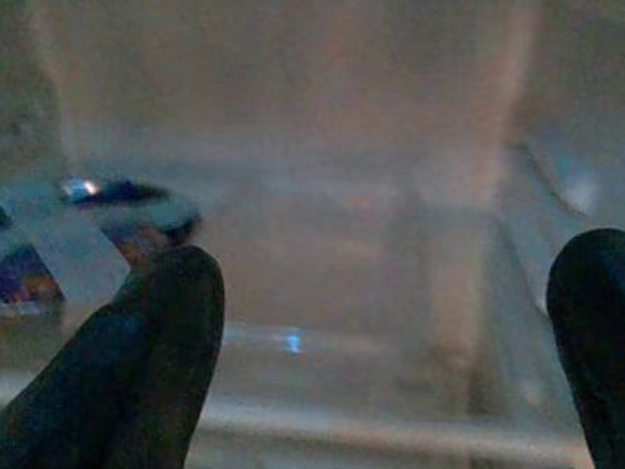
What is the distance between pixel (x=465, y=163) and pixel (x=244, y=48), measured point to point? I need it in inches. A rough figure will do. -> I'd say 6 inches.
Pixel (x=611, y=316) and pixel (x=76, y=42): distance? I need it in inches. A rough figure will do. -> About 16 inches apart.
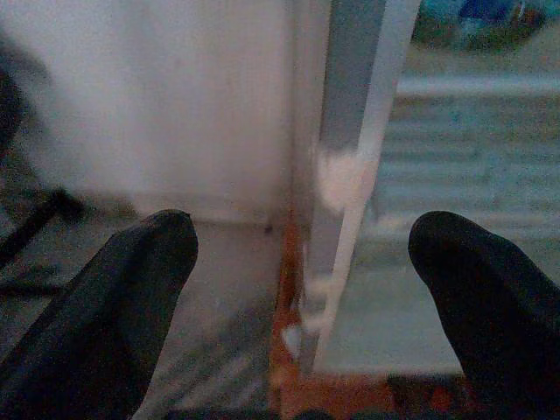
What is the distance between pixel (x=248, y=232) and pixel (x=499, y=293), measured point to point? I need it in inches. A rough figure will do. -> I'd say 33 inches.
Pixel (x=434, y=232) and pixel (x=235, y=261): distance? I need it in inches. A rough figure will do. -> About 31 inches apart.
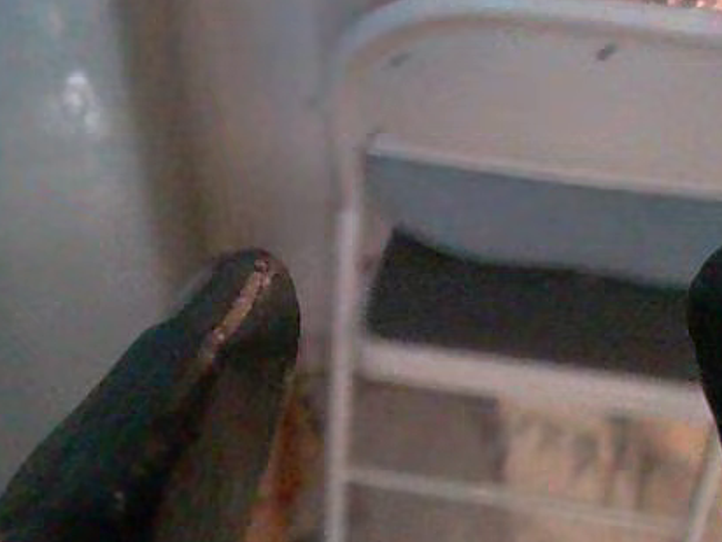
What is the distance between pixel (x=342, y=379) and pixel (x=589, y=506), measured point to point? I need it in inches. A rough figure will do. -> I'd say 18 inches.
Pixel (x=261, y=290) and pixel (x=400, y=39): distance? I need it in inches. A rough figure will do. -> About 17 inches apart.
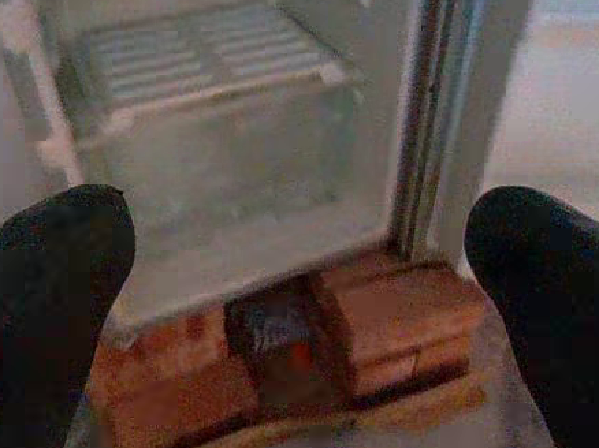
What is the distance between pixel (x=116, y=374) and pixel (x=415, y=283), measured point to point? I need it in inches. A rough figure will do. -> I'd say 17 inches.
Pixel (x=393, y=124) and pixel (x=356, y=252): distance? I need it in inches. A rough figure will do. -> About 8 inches apart.
